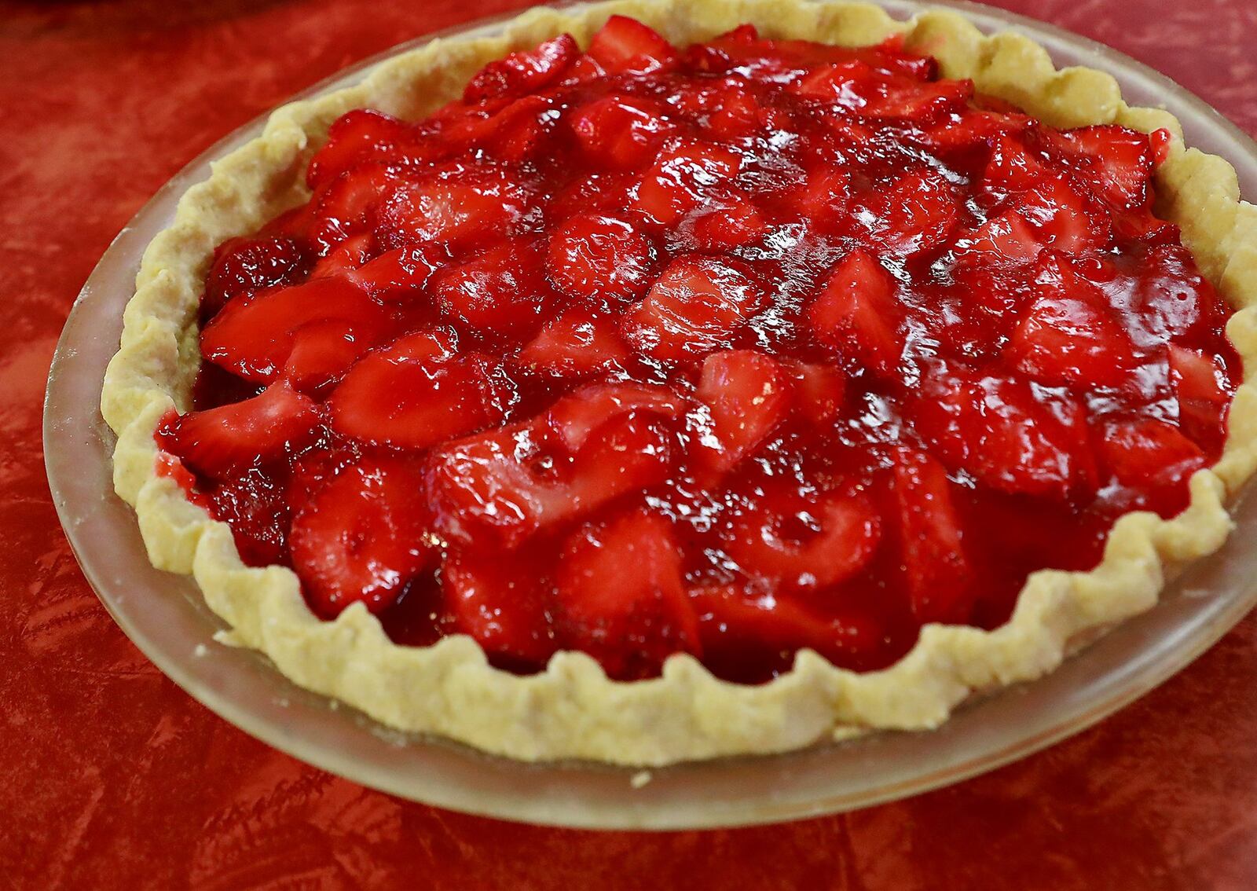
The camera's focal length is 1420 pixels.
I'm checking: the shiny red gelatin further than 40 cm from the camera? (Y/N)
N
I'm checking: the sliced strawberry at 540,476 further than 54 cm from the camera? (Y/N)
N
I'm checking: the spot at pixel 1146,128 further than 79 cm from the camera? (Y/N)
N
